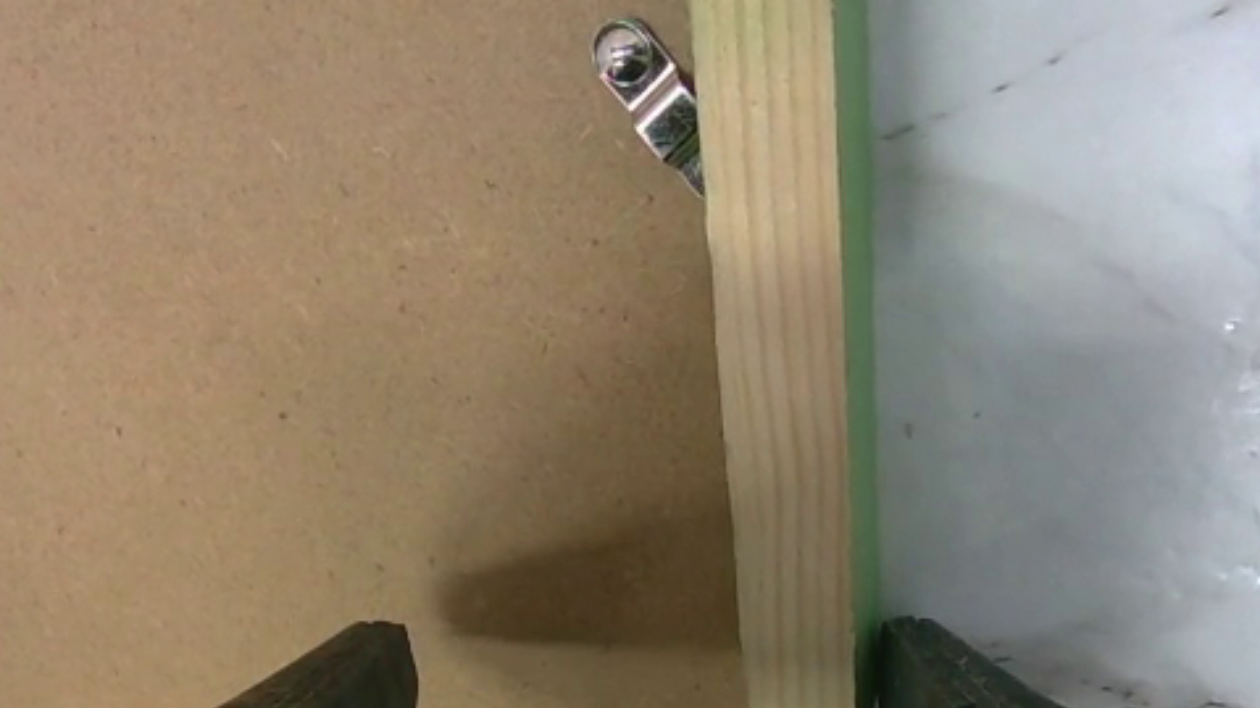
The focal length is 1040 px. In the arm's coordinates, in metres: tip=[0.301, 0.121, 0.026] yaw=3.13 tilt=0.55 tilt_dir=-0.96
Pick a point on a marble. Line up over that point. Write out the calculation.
Marble: pixel (1195, 114)
Spot straight below the gripper: (655, 627)
Error right in the image ≈ 0.061 m
Error up in the image ≈ 0.072 m
Image right, in the arm's axes = (cos(yaw), sin(yaw)) = (cos(3.13), sin(3.13)) = (-1.000, 0.012)
Image up, in the arm's axes = (-sin(yaw), cos(yaw)) = (-0.012, -1.000)
Move = error right * image right + error up * image up = 0.061 * (-1.000, 0.012) + 0.072 * (-0.012, -1.000) = (-0.062, -0.071) m
New position = tip + move = (0.301, 0.121) + (-0.062, -0.071) = (0.239, 0.050) m
Length of the move = sqrt((-0.062)^2 + (-0.071)^2) = 0.094 m
Lined up before moving (within 0.02 m)? 0.094 >= 0.02, so no
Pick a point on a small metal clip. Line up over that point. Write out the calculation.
Small metal clip: pixel (635, 67)
Spot straight below the gripper: (655, 627)
Error right in the image ≈ -0.001 m
Error up in the image ≈ 0.077 m
Image right, in the arm's axes = (cos(yaw), sin(yaw)) = (cos(3.13), sin(3.13)) = (-1.000, 0.012)
Image up, in the arm's axes = (-sin(yaw), cos(yaw)) = (-0.012, -1.000)
Move = error right * image right + error up * image up = -0.001 * (-1.000, 0.012) + 0.077 * (-0.012, -1.000) = (0.000, -0.077) m
New position = tip + move = (0.301, 0.121) + (0.000, -0.077) = (0.301, 0.044) m
Length of the move = sqrt(0.000^2 + (-0.077)^2) = 0.077 m
Lined up before moving (within 0.02 m)? 0.077 >= 0.02, so no
